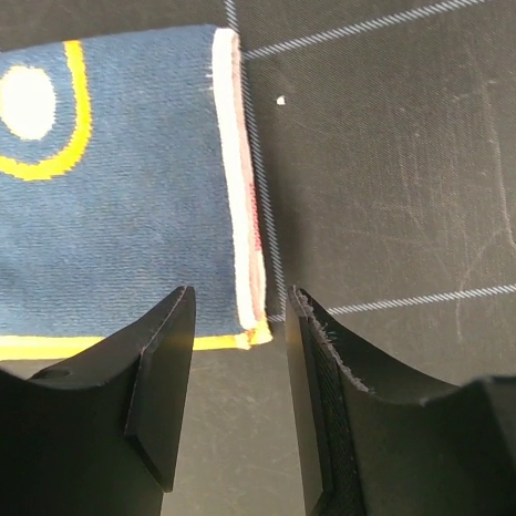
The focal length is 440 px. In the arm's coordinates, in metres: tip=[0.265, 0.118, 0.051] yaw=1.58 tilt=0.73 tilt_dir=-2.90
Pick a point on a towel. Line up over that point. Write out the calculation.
Towel: at (71, 177)
Spot straight below the gripper: (245, 293)
Gap right in the picture: about -0.072 m
Gap up in the picture: about 0.042 m
Picture right, in the arm's axes = (cos(yaw), sin(yaw)) = (cos(1.58), sin(1.58)) = (-0.009, 1.000)
Picture up, in the arm's axes = (-sin(yaw), cos(yaw)) = (-1.000, -0.009)
Move = gap right * picture right + gap up * picture up = -0.072 * (-0.009, 1.000) + 0.042 * (-1.000, -0.009) = (-0.041, -0.072) m
New position = tip + move = (0.265, 0.118) + (-0.041, -0.072) = (0.224, 0.046) m
Distance to move = sqrt((-0.041)^2 + (-0.072)^2) = 0.083 m
Lined up before moving (within 0.02 m)? 0.083 >= 0.02, so no
